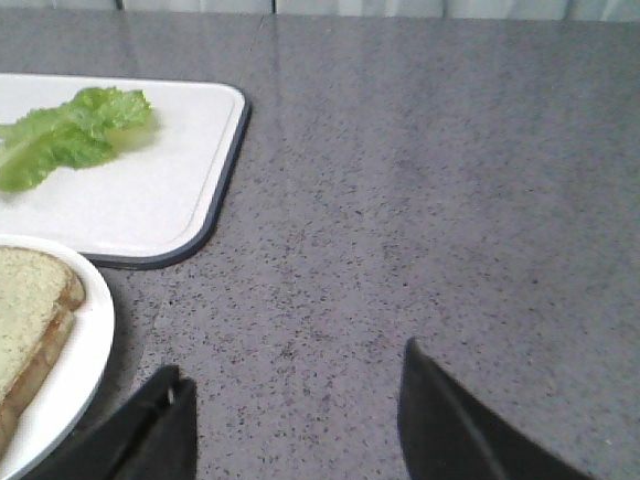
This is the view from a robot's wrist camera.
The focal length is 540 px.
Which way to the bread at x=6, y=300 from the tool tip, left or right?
Left, that's it.

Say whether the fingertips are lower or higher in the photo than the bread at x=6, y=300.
The fingertips are lower in the photo.

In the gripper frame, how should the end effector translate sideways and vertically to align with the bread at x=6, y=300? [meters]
Go 0.165 m left and 0.067 m down.

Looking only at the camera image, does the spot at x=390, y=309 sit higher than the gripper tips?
Yes.

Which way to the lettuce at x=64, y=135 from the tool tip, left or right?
Left, that's it.

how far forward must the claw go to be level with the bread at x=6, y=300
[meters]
It's 0.188 m.

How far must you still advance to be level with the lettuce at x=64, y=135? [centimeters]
Still 35.0 cm.

